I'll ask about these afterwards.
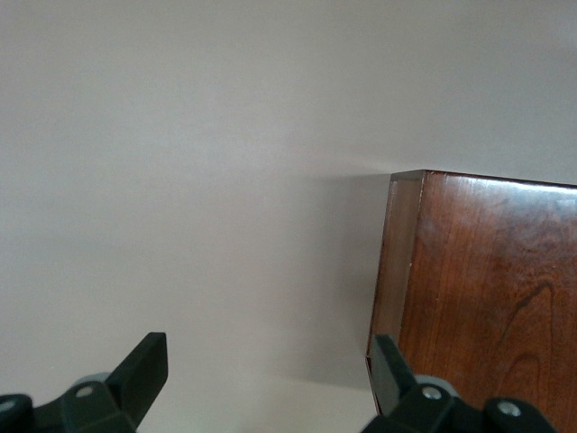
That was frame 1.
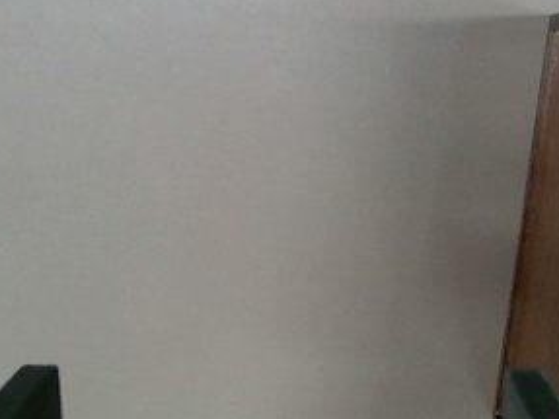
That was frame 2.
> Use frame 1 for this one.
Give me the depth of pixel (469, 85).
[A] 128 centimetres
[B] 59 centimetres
B
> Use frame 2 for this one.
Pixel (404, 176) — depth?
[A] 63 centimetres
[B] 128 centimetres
A
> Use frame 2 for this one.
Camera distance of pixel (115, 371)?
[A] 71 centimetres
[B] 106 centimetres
A
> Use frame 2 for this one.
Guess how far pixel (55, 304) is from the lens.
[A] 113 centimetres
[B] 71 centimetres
B
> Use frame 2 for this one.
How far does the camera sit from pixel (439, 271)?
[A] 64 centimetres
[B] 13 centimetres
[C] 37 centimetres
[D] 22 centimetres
A
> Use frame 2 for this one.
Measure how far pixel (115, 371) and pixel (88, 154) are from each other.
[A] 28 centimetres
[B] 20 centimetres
B
